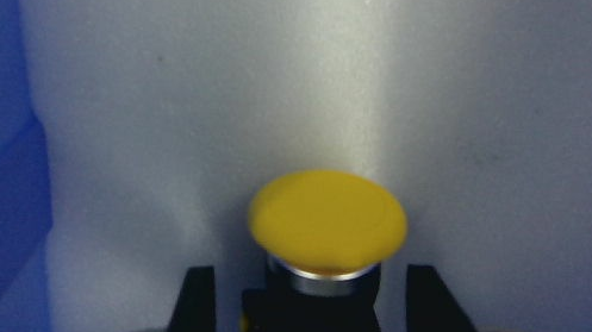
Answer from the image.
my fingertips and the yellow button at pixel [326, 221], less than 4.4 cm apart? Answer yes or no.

yes

